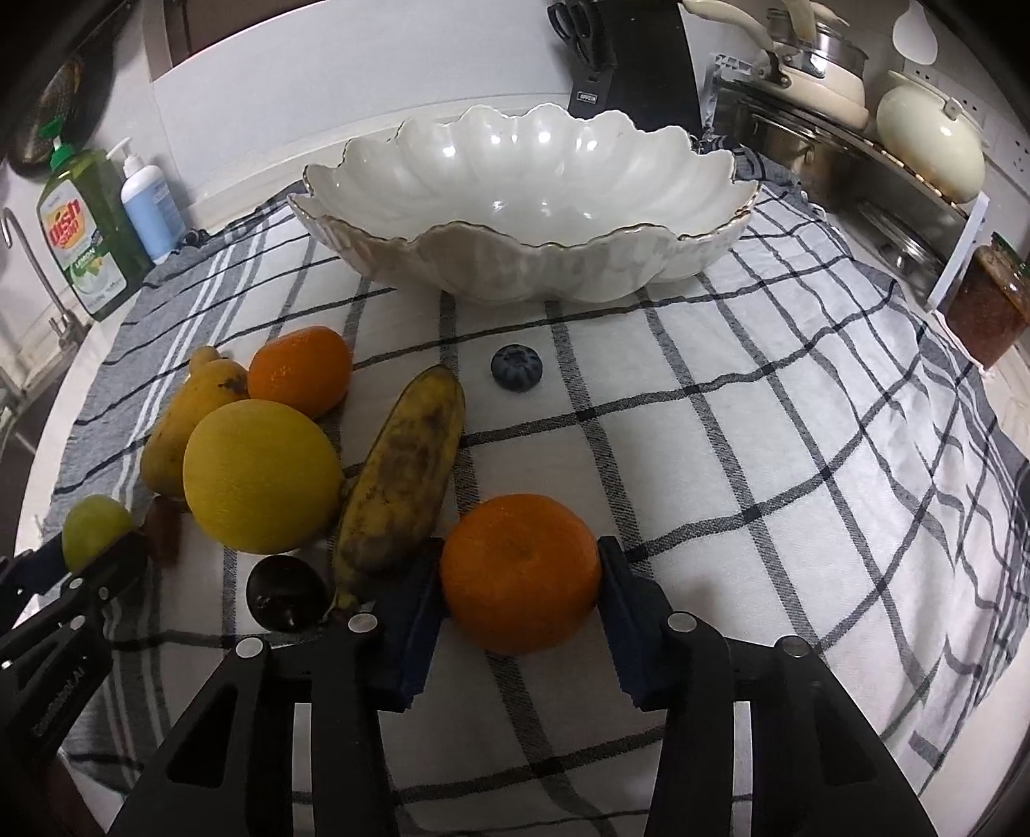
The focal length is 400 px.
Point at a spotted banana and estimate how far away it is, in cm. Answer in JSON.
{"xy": [403, 469], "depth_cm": 12.2}
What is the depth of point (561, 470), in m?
0.149
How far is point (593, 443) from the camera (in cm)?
15.5
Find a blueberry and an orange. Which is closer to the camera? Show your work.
Blueberry: at (516, 368), depth ≈ 16.0 cm
Orange: at (520, 572), depth ≈ 9.0 cm
Compare the depths: 9.0 < 16.0
Answer: orange
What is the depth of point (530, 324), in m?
0.193
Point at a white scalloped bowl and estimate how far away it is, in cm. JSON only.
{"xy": [676, 248], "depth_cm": 13.6}
